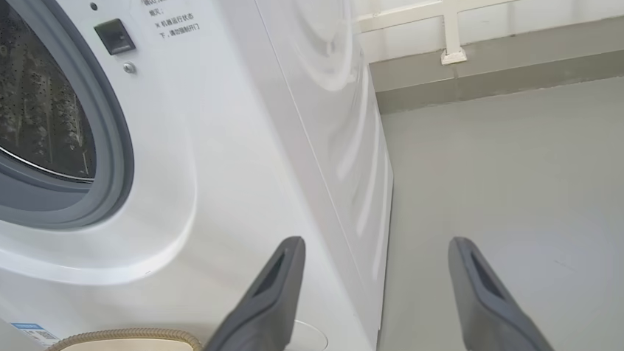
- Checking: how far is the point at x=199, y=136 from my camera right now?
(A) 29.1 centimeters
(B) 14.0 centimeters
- A
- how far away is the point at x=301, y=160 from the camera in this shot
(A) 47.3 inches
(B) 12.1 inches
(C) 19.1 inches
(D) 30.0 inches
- B
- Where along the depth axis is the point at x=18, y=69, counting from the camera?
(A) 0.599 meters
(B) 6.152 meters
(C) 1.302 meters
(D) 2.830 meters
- A
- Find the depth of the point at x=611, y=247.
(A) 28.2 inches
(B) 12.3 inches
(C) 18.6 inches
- C
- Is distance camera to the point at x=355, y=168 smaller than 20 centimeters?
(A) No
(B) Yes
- A
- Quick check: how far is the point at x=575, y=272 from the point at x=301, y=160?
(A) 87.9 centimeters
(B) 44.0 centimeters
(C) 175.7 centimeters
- B
